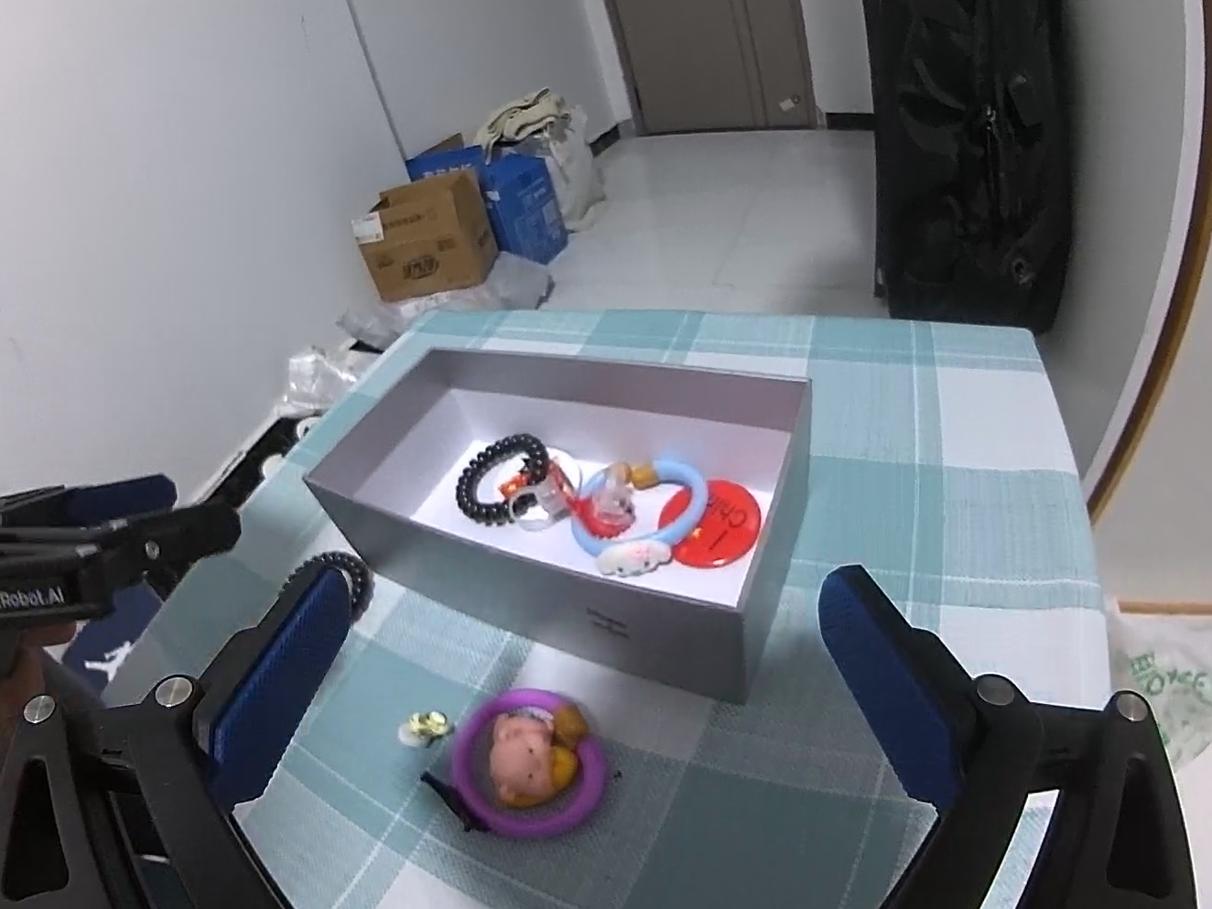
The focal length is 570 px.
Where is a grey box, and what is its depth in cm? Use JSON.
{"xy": [692, 630], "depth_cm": 13.9}
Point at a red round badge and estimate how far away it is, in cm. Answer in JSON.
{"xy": [728, 530], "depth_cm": 21.1}
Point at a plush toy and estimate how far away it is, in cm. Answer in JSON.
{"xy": [535, 745], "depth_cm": 14.8}
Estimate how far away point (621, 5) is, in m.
2.015
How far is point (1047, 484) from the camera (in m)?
0.182
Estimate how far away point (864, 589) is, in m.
0.088
